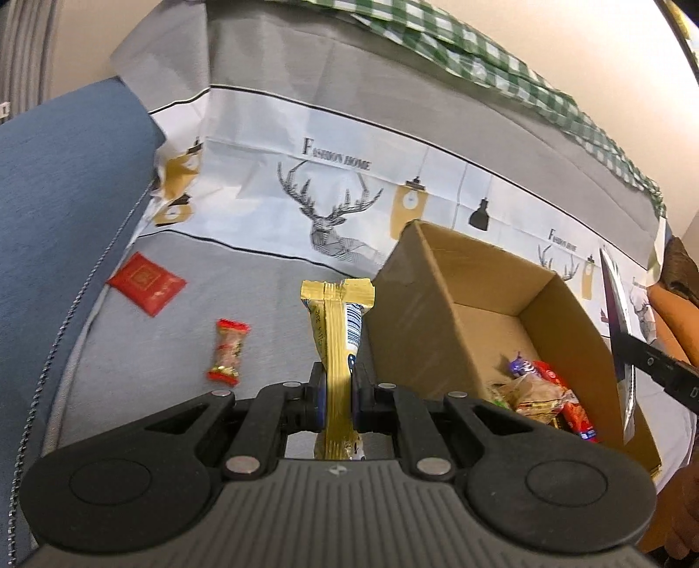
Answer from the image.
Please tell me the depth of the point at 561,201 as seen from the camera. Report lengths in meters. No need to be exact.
0.66 m
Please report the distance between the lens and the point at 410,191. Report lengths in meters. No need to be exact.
0.57 m
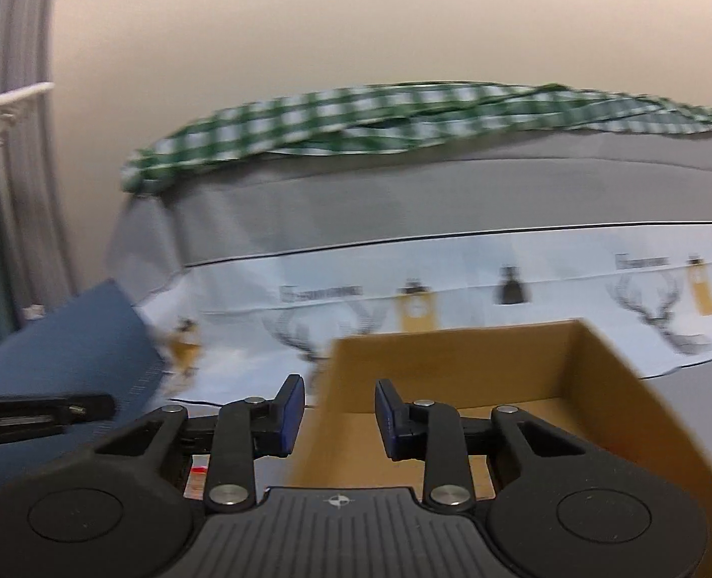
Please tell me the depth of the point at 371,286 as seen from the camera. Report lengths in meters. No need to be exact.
0.63 m
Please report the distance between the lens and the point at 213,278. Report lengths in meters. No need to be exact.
0.62 m
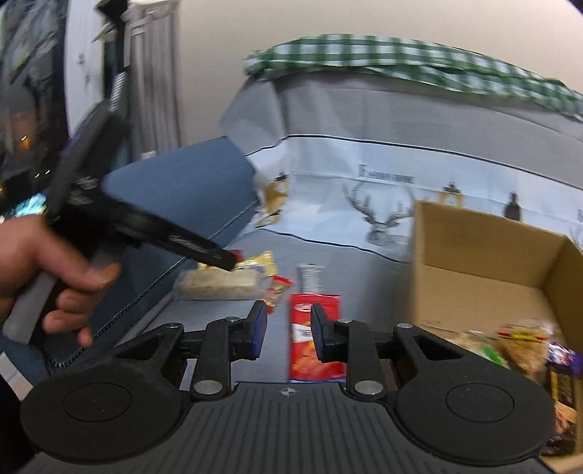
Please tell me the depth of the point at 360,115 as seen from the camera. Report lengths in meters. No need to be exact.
0.56 m
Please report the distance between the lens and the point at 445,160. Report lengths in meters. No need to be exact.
0.52 m
